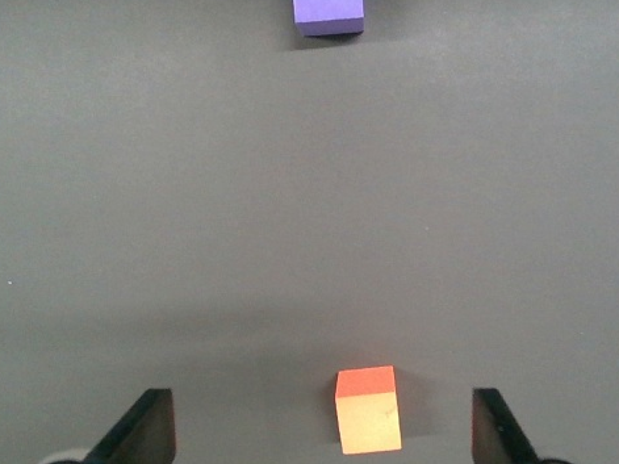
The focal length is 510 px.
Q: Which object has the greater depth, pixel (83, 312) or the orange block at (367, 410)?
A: Pixel (83, 312)
